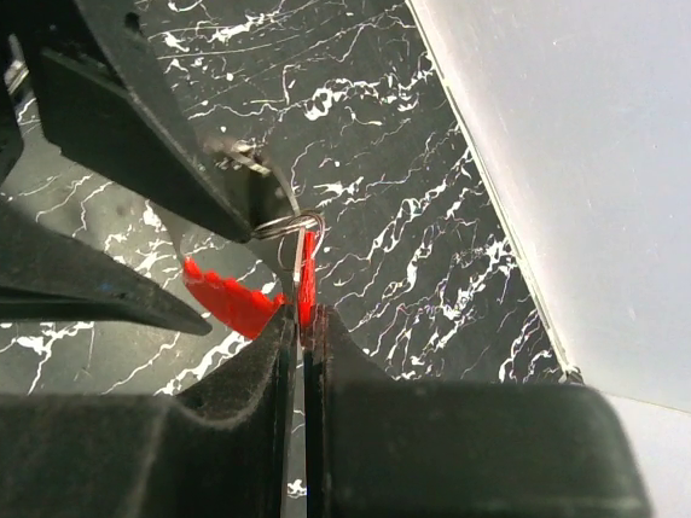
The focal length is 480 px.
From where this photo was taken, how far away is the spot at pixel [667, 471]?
Around 60.7cm.
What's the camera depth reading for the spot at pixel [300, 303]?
Around 12.4cm.
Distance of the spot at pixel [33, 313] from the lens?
Around 13.9cm.
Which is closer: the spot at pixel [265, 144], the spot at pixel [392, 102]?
The spot at pixel [265, 144].
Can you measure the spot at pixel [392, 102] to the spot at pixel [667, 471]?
Around 57.4cm.
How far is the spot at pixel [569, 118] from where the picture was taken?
Around 54.6cm.
